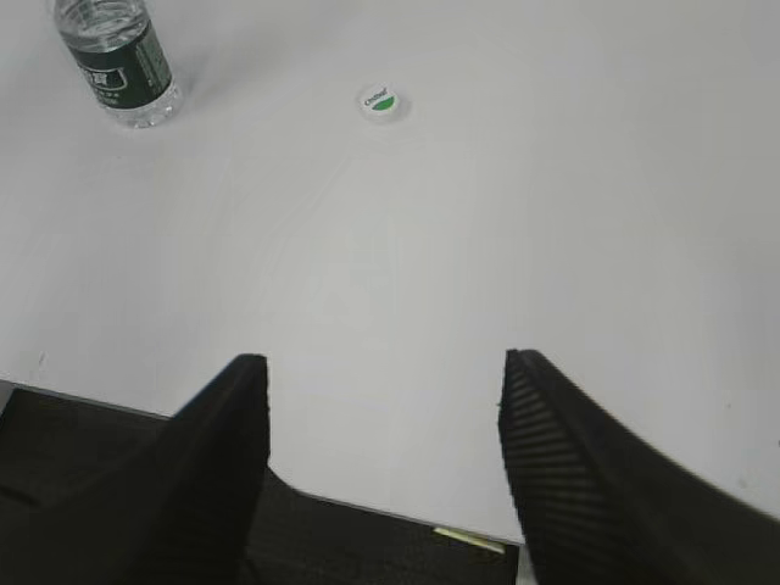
**depth from camera for the bottle at (118, 55)
Give it in mm.**
400 mm

**is the bottle at (118, 55) more right than the gripper fingers**
No

**whats the distance to the cap at (382, 102) from the gripper fingers
Give it in mm.**
368 mm

